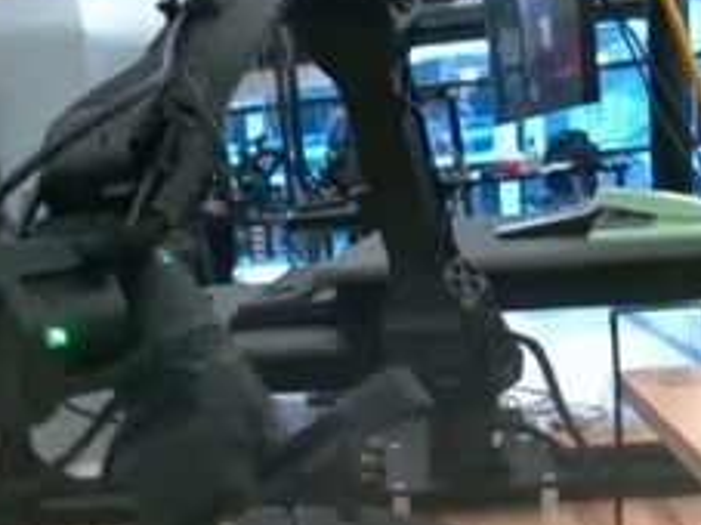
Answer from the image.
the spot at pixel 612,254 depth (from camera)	40.4 inches
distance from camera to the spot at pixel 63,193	18.2 inches
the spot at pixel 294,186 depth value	165.2 inches
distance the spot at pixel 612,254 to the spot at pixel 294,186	126.8 inches
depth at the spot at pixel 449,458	29.8 inches
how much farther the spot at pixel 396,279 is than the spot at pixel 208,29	8.7 inches
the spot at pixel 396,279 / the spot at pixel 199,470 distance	12.7 inches
